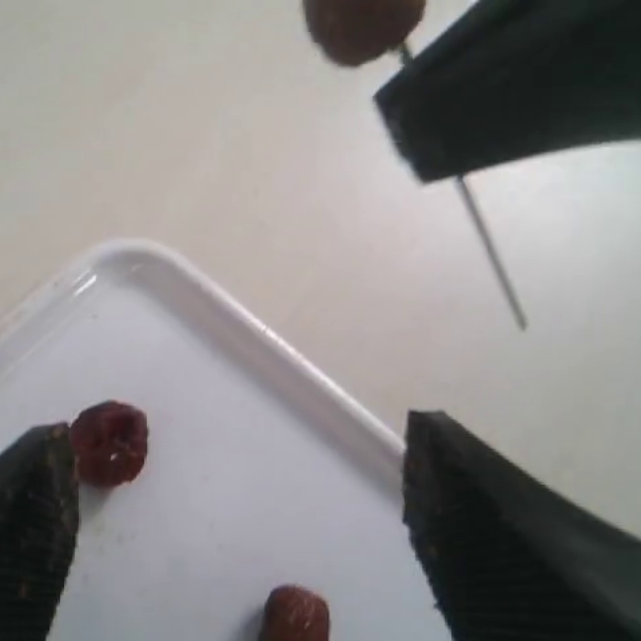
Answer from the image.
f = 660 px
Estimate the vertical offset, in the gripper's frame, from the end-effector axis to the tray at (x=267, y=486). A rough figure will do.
down by 9cm
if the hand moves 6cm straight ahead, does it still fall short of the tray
yes
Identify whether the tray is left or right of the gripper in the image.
right
